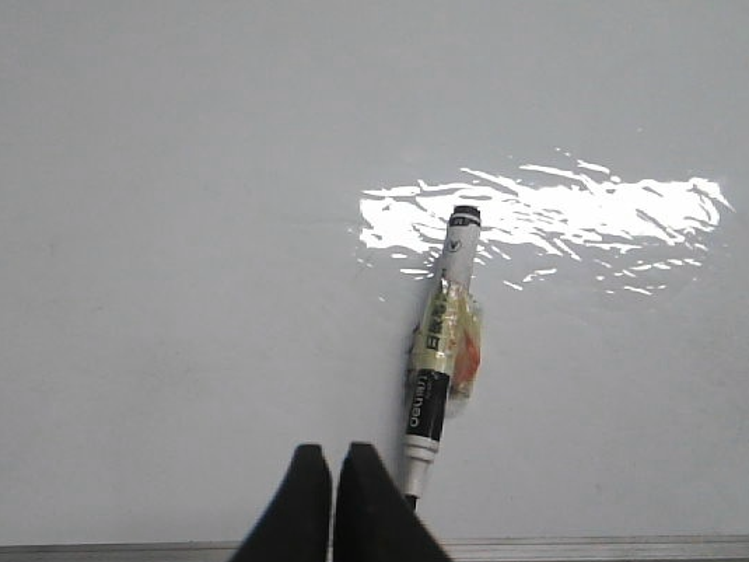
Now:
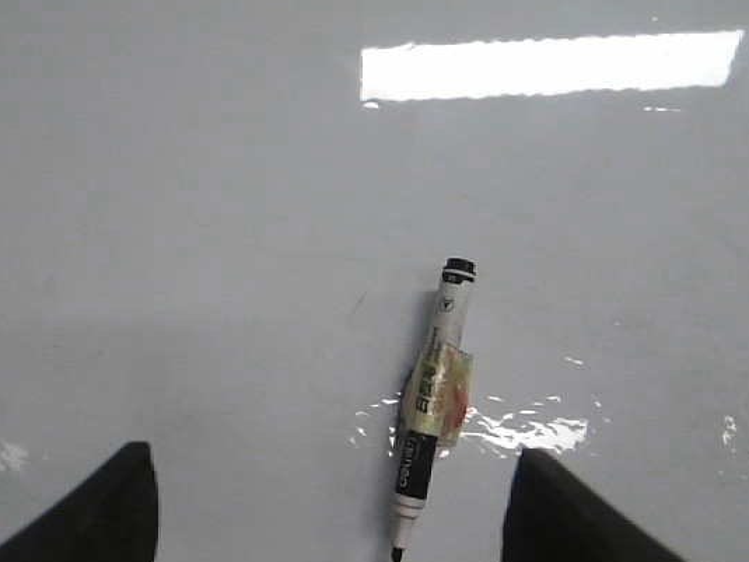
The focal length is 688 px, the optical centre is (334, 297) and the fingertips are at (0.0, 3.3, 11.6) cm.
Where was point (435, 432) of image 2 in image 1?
[446, 370]
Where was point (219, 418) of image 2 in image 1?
[220, 372]
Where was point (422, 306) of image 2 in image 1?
[428, 265]
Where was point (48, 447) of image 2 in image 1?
[40, 400]
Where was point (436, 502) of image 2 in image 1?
[449, 457]
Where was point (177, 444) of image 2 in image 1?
[176, 399]
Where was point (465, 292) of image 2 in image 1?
[472, 234]
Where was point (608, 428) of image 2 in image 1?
[630, 384]
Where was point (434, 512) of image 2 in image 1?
[448, 468]
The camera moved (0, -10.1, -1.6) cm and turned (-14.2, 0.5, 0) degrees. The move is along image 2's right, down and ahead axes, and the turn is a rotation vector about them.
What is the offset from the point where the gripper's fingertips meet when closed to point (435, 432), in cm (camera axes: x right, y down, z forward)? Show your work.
Match in image 1: (446, 370)
Lens distortion: small
Without the rotation = (446, 370) rotated by (14.2, -0.5, 0) degrees = (440, 199)
Shift in y = 199 − 432 = -233 px
Pixels from centre = 199 − 297 = -98 px
Depth = (focal length × move down − pixels from centre × move ahead) ÷ shift = (688 × (-10.1) − (-98) × (-1.6)) ÷ (-233) = (-6948.8 − 156.8) ÷ (-233) = -7105.6 ÷ (-233) = 30.5 cm
Right of the camera = (x − centre x) × depth ÷ focal length = (435 − 334) × 30.5 ÷ 688 = 4.5 cm
Down from the camera = (y − centre y) × depth ÷ focal length = (432 − 297) × 30.5 ÷ 688 = 6.0 cm
Offset = (right, down, depth) − fingertips = (4.5, 6.0, 30.5) − (0.0, 3.3, 11.6) = (4.5, 2.7, 18.9) cm
Between the fingers? no
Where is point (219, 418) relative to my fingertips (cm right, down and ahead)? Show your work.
Match in image 1: (220, 372)
Lens distortion: small
Without the rotation = (220, 372) rotated by (14.2, -0.5, 0) degrees = (213, 201)
Shift in y = 201 − 418 = -217 px
Pixels from centre = 201 − 297 = -96 px
Depth = (focal length × move down − pixels from centre × move ahead) ÷ shift = (688 × (-10.1) − (-96) × (-1.6)) ÷ (-217) = (-6948.8 − 153.6) ÷ (-217) = -7102.4 ÷ (-217) = 32.7 cm
Right of the camera = (x − centre x) × depth ÷ focal length = (219 − 334) × 32.7 ÷ 688 = -5.5 cm
Down from the camera = (y − centre y) × depth ÷ focal length = (418 − 297) × 32.7 ÷ 688 = 5.8 cm
Offset = (right, down, depth) − fingertips = (-5.5, 5.8, 32.7) − (0.0, 3.3, 11.6) = (-5.5, 2.5, 21.1) cm
Between the fingers? no
